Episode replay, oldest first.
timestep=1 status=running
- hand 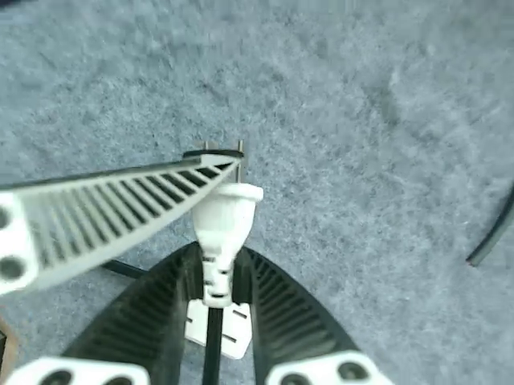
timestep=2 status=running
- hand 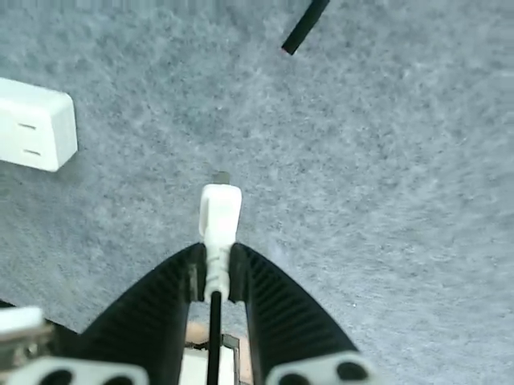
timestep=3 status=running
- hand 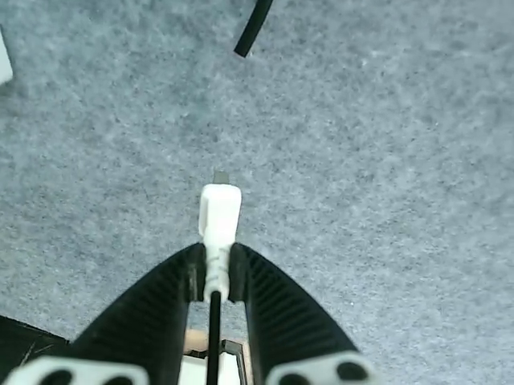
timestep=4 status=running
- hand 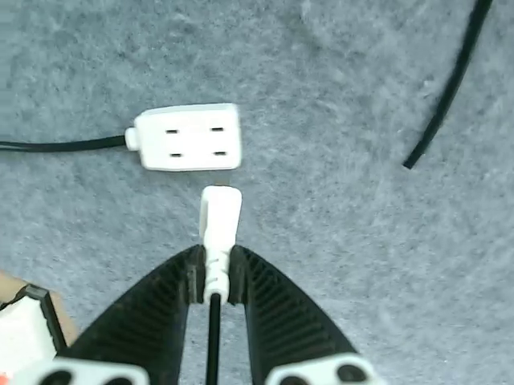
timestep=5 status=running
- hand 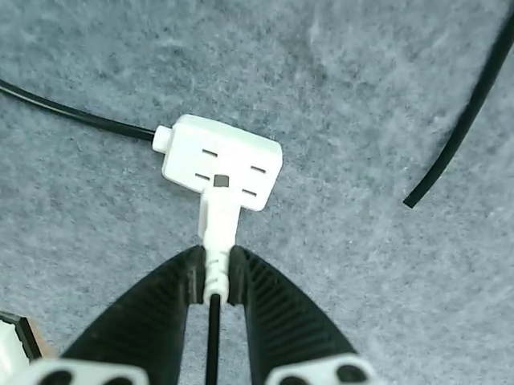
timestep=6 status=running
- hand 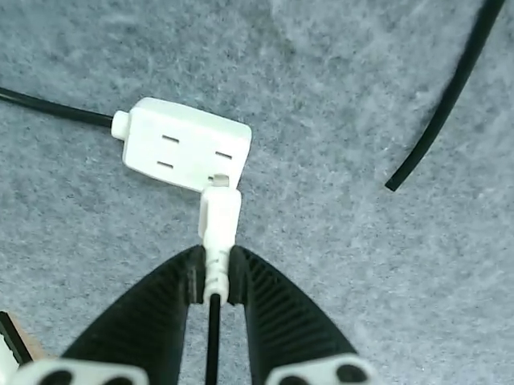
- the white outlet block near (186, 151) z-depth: 156 mm.
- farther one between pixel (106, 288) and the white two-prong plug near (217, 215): Pixel (106, 288).
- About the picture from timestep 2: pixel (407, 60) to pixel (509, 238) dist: 117 mm.
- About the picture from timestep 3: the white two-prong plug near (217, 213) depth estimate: 132 mm.
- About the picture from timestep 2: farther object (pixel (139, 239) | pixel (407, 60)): Pixel (139, 239).
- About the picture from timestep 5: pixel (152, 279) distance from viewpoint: 107 mm.
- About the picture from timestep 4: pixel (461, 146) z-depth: 200 mm.
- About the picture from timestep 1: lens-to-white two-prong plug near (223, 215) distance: 118 mm.
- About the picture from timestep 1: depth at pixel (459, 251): 190 mm.
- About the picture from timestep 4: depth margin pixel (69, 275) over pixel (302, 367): 164 mm.
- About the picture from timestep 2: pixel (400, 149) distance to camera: 168 mm.
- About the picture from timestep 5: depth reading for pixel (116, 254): 215 mm.
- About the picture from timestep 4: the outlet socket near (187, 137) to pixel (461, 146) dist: 148 mm.
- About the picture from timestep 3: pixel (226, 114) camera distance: 163 mm.
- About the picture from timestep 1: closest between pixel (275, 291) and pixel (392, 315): Pixel (275, 291).
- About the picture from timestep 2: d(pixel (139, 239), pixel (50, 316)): 105 mm.
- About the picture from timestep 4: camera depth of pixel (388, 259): 230 mm.
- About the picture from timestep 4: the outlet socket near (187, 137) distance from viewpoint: 191 mm.
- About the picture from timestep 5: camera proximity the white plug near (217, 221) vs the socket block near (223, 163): The white plug.
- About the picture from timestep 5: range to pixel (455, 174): 188 mm.
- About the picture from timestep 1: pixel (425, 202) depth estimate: 193 mm.
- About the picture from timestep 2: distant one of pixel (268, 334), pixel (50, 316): Pixel (50, 316).
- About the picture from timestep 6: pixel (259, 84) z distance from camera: 163 mm.
